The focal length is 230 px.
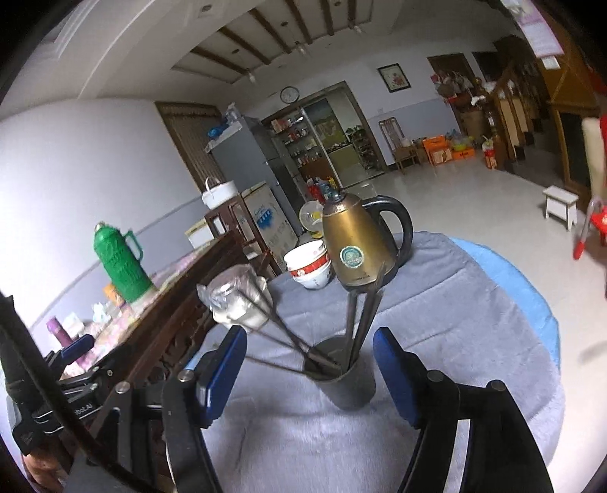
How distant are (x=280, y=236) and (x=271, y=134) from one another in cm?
216.9

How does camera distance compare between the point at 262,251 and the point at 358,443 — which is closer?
the point at 358,443

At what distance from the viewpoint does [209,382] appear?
2.99 inches

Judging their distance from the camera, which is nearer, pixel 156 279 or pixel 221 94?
pixel 156 279

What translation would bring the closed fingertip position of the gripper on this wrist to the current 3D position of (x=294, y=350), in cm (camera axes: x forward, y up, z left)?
(35.4, -14.3, 2.9)

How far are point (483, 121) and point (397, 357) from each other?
489.7cm

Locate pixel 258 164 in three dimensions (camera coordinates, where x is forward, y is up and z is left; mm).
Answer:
(2722, 1318, 624)

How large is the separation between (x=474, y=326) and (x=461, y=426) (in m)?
0.172

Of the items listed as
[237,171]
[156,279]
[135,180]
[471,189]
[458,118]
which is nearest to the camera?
[156,279]

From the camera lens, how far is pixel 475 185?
2.016m

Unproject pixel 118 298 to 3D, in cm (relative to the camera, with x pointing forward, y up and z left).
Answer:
(96.2, -16.9, 104.0)

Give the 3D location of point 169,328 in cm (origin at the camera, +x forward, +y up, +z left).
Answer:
(60.7, -18.6, 42.2)

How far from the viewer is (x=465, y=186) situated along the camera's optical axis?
6.978ft

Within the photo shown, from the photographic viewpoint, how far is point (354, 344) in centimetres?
22.8

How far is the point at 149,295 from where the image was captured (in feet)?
2.202

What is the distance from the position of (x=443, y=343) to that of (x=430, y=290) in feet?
0.463

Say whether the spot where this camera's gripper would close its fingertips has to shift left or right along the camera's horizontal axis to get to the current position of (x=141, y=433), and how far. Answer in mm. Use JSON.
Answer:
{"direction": "left", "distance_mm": 64}

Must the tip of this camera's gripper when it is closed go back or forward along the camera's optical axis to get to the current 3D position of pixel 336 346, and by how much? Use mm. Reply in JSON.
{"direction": "forward", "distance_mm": 195}

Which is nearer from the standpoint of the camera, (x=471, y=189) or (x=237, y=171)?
(x=471, y=189)

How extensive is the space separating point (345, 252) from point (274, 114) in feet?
14.867

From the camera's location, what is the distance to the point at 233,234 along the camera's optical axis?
1.049 m

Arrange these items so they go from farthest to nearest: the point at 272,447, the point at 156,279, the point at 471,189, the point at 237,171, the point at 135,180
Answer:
the point at 237,171 → the point at 471,189 → the point at 135,180 → the point at 156,279 → the point at 272,447

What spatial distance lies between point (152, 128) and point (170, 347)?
8.322ft

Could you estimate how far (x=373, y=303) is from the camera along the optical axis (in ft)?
0.616

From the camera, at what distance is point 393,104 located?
3.413 meters

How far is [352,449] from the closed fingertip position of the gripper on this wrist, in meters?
0.252

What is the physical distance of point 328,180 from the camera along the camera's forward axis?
4395 mm
